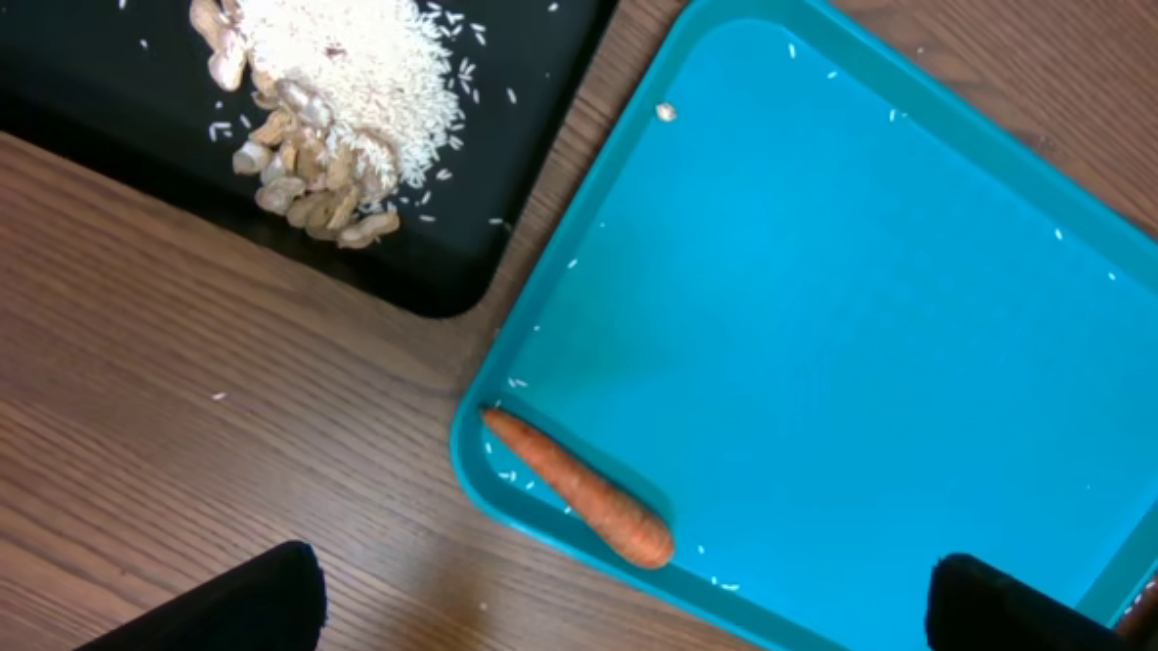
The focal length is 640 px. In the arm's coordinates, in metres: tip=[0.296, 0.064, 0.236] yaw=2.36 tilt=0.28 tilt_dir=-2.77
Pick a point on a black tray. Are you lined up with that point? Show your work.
Black tray: pixel (110, 98)
Where the gripper would land: (572, 327)
Gap right in the picture ≈ -0.210 m
Gap up in the picture ≈ 0.108 m
Picture right, in the arm's axes = (cos(yaw), sin(yaw)) = (cos(2.36), sin(2.36)) = (-0.710, 0.704)
Picture up, in the arm's axes = (-sin(yaw), cos(yaw)) = (-0.704, -0.710)
Move = gap right × picture right + gap up × picture up = -0.210 × (-0.710, 0.704) + 0.108 × (-0.704, -0.710) = (0.073, -0.225) m
New position = tip + move = (0.296, 0.064) + (0.073, -0.225) = (0.369, -0.161) m
Distance to move = √(0.073² + (-0.225)²) = 0.237 m
Lined up (within 0.02 m)? 0.237 ≥ 0.02, so no
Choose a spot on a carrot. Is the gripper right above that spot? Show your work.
Carrot: pixel (628, 526)
Where the gripper would land: (572, 327)
Gap right in the picture ≈ 0.028 m
Gap up in the picture ≈ -0.102 m
Picture right, in the arm's axes = (cos(yaw), sin(yaw)) = (cos(2.36), sin(2.36)) = (-0.710, 0.704)
Picture up, in the arm's axes = (-sin(yaw), cos(yaw)) = (-0.704, -0.710)
Move = gap right × picture right + gap up × picture up = 0.028 × (-0.710, 0.704) + (-0.102) × (-0.704, -0.710) = (0.052, 0.092) m
New position = tip + move = (0.296, 0.064) + (0.052, 0.092) = (0.348, 0.156) m
Distance to move = √(0.052² + 0.092²) = 0.106 m
Lined up (within 0.02 m)? 0.106 ≥ 0.02, so no
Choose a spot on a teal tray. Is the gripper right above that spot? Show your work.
Teal tray: pixel (863, 345)
Where the gripper would land: (572, 327)
Gap right in the picture ≈ 0.159 m
Gap up in the picture ≈ -0.011 m
Picture right, in the arm's axes = (cos(yaw), sin(yaw)) = (cos(2.36), sin(2.36)) = (-0.710, 0.704)
Picture up, in the arm's axes = (-sin(yaw), cos(yaw)) = (-0.704, -0.710)
Move = gap right × picture right + gap up × picture up = 0.159 × (-0.710, 0.704) + (-0.011) × (-0.704, -0.710) = (-0.105, 0.120) m
New position = tip + move = (0.296, 0.064) + (-0.105, 0.120) = (0.191, 0.184) m
Distance to move = √((-0.105)² + 0.120²) = 0.159 m
Lined up (within 0.02 m)? 0.159 ≥ 0.02, so no
